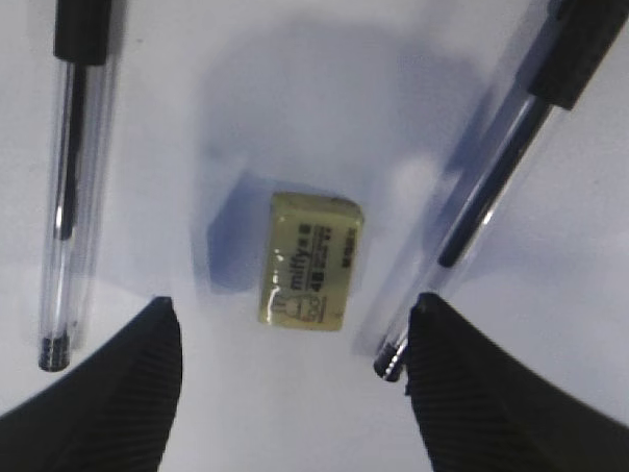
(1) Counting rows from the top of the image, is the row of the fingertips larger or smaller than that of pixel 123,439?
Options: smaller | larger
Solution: smaller
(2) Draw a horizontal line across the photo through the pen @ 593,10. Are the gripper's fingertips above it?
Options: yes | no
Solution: no
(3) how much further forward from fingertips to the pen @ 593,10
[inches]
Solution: 0.5 inches.
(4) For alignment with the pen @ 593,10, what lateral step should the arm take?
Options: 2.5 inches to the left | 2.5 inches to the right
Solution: 2.5 inches to the right
